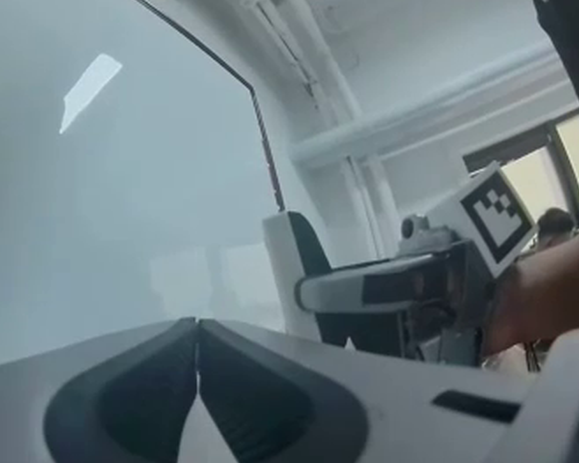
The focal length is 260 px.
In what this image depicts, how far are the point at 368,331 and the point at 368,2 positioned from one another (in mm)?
2940

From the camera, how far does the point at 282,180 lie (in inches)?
63.15

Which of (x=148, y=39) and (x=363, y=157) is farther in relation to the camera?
(x=363, y=157)

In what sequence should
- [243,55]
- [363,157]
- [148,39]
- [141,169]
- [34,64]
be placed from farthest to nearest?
[363,157], [243,55], [148,39], [141,169], [34,64]

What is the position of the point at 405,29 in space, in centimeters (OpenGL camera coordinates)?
(113.5, 166.5, -197.5)

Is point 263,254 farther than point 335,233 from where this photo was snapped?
No

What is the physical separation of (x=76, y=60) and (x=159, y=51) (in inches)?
6.51

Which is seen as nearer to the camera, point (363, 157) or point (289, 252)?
point (289, 252)

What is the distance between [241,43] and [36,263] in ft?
6.847

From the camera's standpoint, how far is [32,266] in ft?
0.422

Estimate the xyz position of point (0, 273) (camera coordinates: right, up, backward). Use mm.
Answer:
(-181, -37, -107)

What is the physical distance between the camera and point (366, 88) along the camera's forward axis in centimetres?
207.3

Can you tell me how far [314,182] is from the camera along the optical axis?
2.373 m

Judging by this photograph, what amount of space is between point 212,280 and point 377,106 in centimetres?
216.8

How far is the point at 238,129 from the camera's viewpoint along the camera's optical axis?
48.6 cm

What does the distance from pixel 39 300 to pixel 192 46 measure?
1.598ft

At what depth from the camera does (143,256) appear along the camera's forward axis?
0.749ft

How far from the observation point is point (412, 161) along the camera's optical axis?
2.123m

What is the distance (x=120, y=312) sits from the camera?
19.4 centimetres

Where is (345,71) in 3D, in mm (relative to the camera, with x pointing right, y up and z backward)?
(561, 1349, -2132)

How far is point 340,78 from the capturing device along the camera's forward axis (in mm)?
1802

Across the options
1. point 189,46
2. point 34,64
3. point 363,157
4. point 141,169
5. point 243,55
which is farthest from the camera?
point 363,157

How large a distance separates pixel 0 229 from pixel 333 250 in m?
2.297
